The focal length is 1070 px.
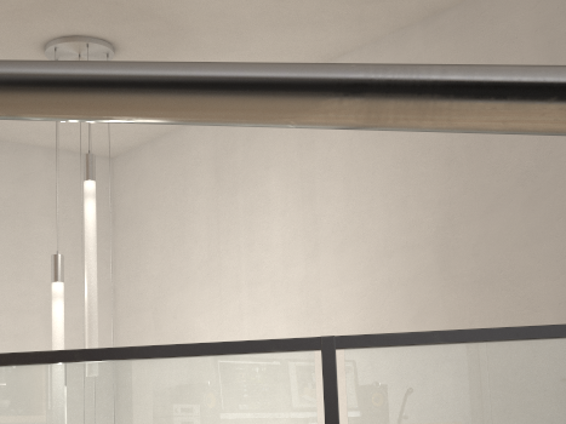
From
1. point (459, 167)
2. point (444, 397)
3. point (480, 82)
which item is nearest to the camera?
point (480, 82)

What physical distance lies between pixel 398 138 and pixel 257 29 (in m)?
0.91

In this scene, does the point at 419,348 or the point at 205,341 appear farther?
the point at 205,341

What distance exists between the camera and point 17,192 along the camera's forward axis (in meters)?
7.19

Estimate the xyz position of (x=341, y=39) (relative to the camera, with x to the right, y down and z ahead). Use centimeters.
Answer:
(30, -90, 571)

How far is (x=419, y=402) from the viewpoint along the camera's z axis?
3.95 m

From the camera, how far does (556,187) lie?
4.75 m

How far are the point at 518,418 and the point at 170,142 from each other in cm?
383

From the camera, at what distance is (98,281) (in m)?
7.45

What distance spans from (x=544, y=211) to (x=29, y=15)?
2.59 metres

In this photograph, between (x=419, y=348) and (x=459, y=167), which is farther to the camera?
(x=459, y=167)

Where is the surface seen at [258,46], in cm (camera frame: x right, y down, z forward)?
(-13, -87, 575)

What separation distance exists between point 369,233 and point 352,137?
55 cm

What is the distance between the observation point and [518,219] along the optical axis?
4897mm

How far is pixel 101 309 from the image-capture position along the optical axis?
7.42 m

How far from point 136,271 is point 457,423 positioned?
380 centimetres

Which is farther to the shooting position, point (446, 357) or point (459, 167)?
point (459, 167)

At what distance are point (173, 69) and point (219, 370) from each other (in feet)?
12.7

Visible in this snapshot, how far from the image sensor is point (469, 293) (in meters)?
5.06

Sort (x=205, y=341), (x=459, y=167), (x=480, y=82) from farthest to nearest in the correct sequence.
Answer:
(x=205, y=341), (x=459, y=167), (x=480, y=82)

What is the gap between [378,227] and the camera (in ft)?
18.3

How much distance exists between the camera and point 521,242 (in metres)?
4.86

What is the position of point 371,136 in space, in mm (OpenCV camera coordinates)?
(465, -396, 5694)
